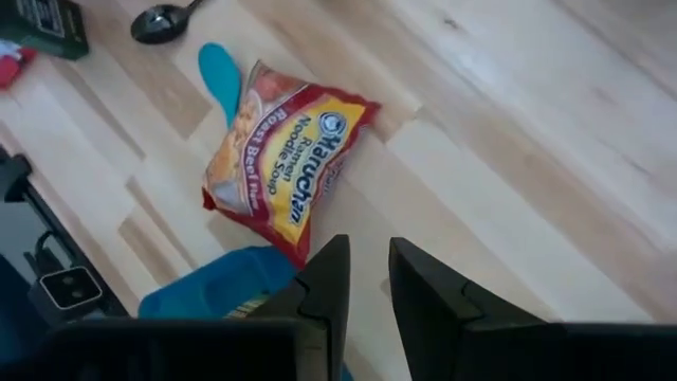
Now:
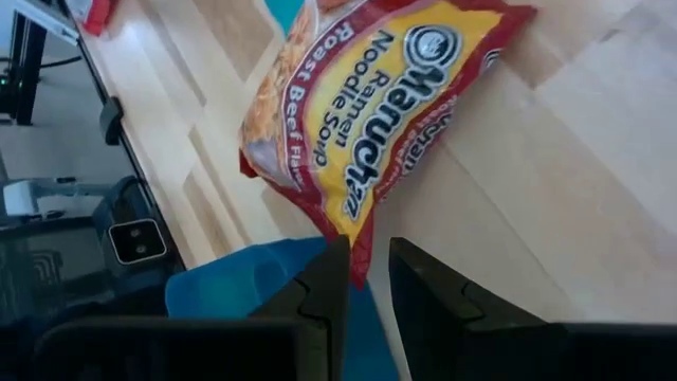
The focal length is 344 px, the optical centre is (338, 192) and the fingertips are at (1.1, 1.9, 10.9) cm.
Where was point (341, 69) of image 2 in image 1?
[281, 136]
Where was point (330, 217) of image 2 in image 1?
[277, 228]
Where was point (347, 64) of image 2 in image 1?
[285, 133]
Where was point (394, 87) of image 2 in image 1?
[315, 146]
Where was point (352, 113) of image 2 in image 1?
[292, 161]
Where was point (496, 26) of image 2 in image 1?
[363, 113]
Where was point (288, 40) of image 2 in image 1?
[240, 117]
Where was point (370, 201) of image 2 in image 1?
[308, 211]
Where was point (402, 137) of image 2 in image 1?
[322, 173]
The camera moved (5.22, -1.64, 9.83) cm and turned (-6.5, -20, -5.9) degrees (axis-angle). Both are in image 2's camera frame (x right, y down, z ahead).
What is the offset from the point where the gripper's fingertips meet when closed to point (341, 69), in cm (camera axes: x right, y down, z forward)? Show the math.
Match in image 1: (281, 136)
Lens distortion: small
With the camera's turn undone = (281, 136) rotated by (6.5, 20, 5.9) degrees = (411, 95)
Shift in x = 411 - 341 = 70 px
Pixels from centre = 411 - 338 = 73 px
Depth = (focal length * move right - pixels from centre * move ahead) / shift = (344 * 5.22 - 73 * 9.83) / 70 = (1795.68 - 717.59) / 70 = 1078.09 / 70 = 15.4 cm
Right of the camera = (x - centre x) * depth / focal length = (341 - 338) * 15.4 / 344 = 0.1 cm
Down from the camera = (y - centre y) * depth / focal length = (69 - 192) * 15.4 / 344 = -5.5 cm
Offset = (right, down, depth) - fingertips = (0.1, -5.5, 15.4) - (1.1, 1.9, 10.9) = (-1.0, -7.4, 4.5) cm
Between the fingers? no
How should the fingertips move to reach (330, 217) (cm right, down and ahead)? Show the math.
Match in image 1: (277, 228)
Lens distortion: small
With the camera's turn undone = (277, 228) rotated by (6.5, 20, 5.9) degrees = (397, 188)
Shift in x = 397 - 330 = 67 px
Pixels from centre = 397 - 338 = 59 px
Depth = (focal length * move right - pixels from centre * move ahead) / shift = (344 * 5.22 - 59 * 9.83) / 67 = (1795.68 - 579.97) / 67 = 1215.71 / 67 = 18.1 cm
Right of the camera = (x - centre x) * depth / focal length = (330 - 338) * 18.1 / 344 = -0.4 cm
Down from the camera = (y - centre y) * depth / focal length = (217 - 192) * 18.1 / 344 = 1.3 cm
Offset = (right, down, depth) - fingertips = (-0.4, 1.3, 18.1) - (1.1, 1.9, 10.9) = (-1.5, -0.6, 7.2) cm
Between the fingers? no
